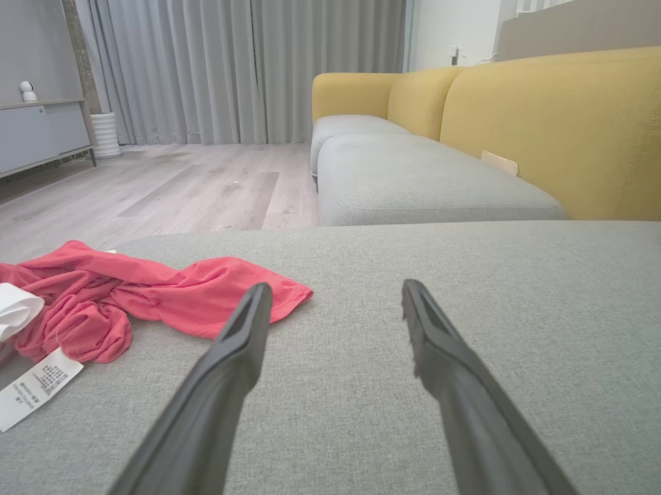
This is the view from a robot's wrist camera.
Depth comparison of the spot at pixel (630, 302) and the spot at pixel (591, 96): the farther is the spot at pixel (591, 96).
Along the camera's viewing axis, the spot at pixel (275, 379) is 24.9 cm out.
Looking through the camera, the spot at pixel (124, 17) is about 326.2 cm away.
